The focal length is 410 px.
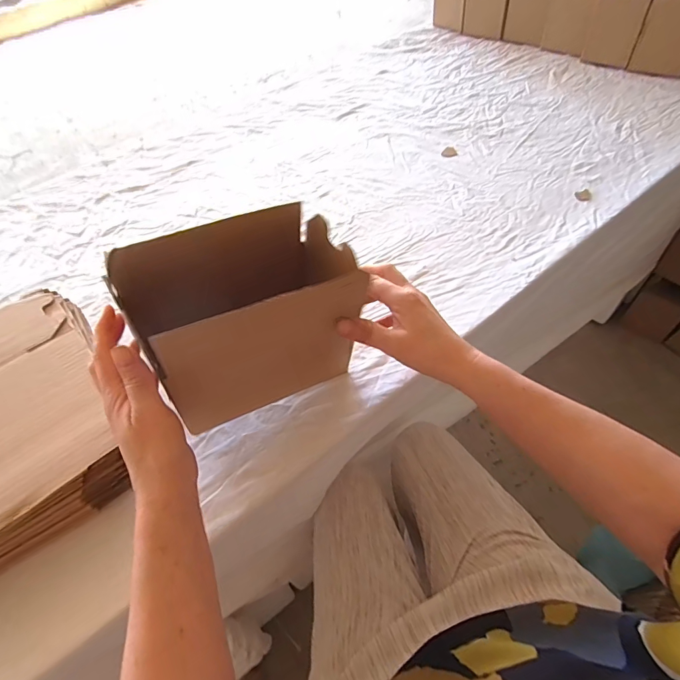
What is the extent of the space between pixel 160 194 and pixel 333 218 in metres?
0.354

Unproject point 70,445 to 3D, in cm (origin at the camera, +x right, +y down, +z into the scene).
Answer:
(-26.6, 10.4, 40.7)

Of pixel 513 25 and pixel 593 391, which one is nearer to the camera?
pixel 513 25

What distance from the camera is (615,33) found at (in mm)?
953

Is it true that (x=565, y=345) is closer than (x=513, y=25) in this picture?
No

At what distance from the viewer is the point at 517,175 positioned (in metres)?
0.742

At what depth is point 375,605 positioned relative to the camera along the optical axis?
1.657 ft

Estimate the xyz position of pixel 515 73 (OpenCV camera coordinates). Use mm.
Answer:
(424, -647, 1002)

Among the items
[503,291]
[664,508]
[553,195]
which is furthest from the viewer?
[553,195]

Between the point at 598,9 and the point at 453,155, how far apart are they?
57.0 cm

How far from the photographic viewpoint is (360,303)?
0.390 metres

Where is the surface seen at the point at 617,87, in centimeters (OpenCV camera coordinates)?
(62.2, -56.7, 92.8)

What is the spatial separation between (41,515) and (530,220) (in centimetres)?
73.2

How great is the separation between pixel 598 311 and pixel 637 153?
2.335 feet

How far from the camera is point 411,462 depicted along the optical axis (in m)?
0.660

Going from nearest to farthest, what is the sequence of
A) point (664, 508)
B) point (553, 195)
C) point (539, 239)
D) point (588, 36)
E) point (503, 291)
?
point (664, 508)
point (503, 291)
point (539, 239)
point (553, 195)
point (588, 36)

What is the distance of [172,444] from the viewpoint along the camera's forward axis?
12.38 inches

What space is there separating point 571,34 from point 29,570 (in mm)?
1451

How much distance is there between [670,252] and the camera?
1.124 metres

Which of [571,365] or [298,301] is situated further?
[571,365]

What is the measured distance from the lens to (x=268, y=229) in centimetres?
41.8

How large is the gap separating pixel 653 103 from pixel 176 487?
1119 mm

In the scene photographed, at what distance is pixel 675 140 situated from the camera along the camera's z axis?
757mm
